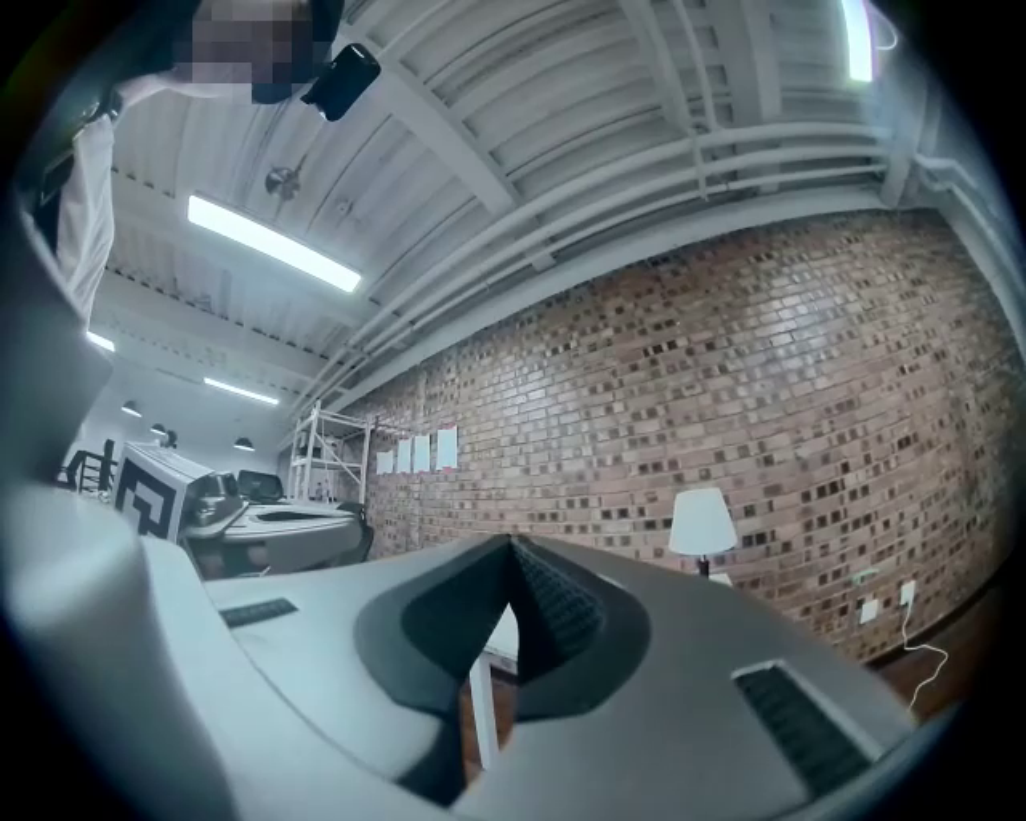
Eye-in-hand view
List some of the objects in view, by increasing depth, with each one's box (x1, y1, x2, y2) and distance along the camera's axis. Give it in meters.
1. white table lamp: [670, 487, 737, 576], 0.530 m
2. white paper sheet: [436, 427, 458, 470], 1.628 m
3. white paper sheet: [414, 435, 431, 473], 1.771 m
4. white metal rack: [289, 401, 374, 504], 1.831 m
5. white paper sheet: [396, 439, 412, 473], 1.899 m
6. white paper sheet: [377, 451, 394, 475], 2.041 m

